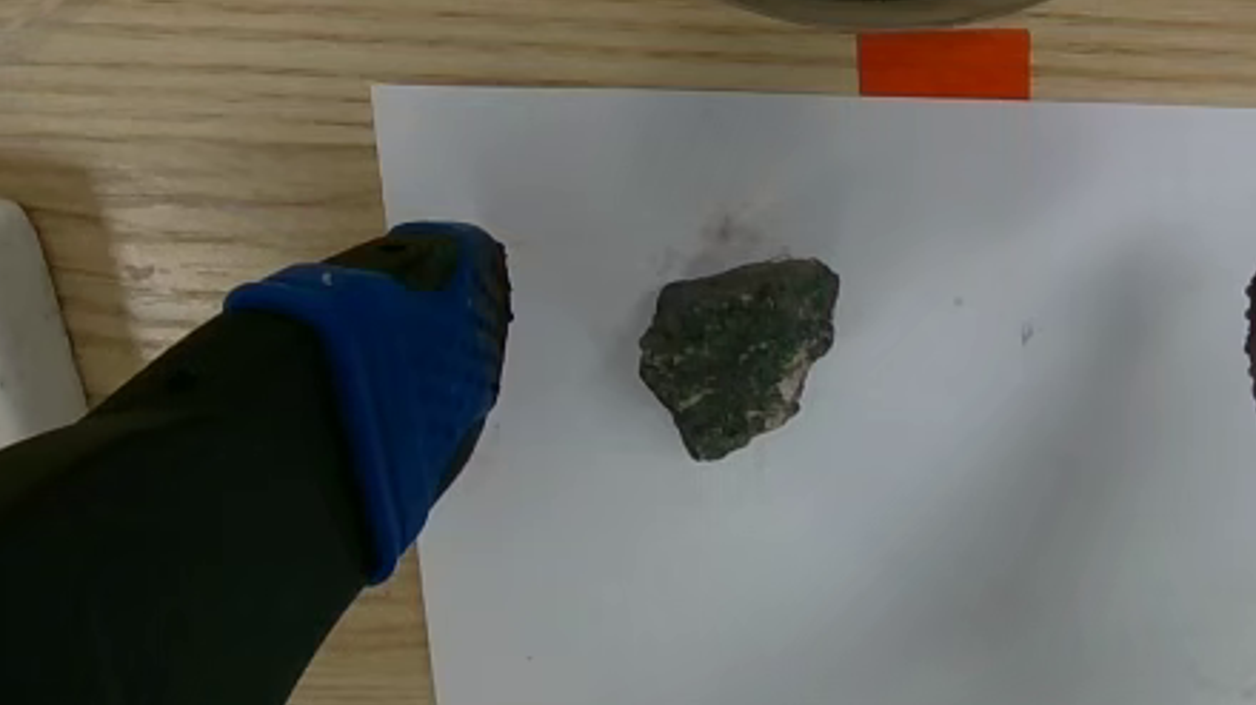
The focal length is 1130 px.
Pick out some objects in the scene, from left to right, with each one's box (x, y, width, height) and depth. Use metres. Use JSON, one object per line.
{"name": "dark green rock", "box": [639, 260, 200, 202], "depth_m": 0.128}
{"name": "orange tape piece", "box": [859, 29, 171, 71], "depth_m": 0.132}

